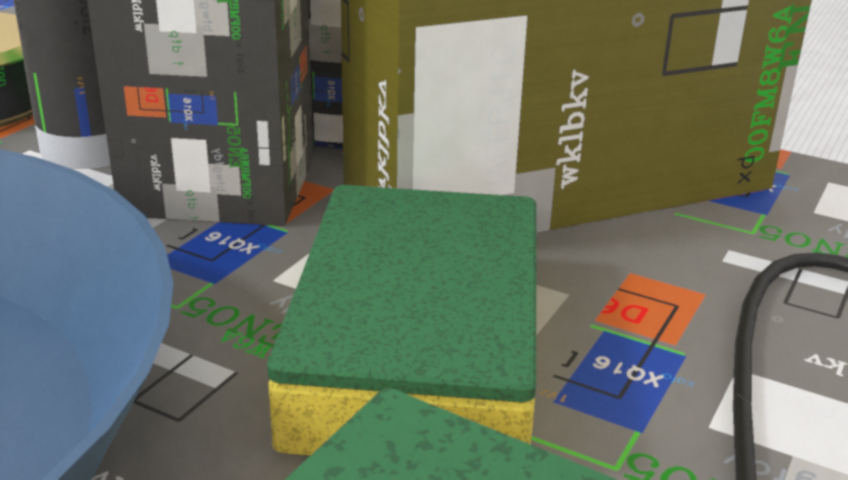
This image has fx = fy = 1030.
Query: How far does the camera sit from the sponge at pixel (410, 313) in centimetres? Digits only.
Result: 29.8
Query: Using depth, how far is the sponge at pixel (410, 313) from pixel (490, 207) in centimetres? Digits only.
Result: 7.2
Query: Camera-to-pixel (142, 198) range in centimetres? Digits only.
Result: 40.5
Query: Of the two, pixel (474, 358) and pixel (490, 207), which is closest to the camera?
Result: pixel (474, 358)
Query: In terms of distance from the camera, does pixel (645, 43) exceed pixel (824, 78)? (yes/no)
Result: no
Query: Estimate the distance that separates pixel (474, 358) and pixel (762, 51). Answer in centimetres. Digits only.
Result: 20.5
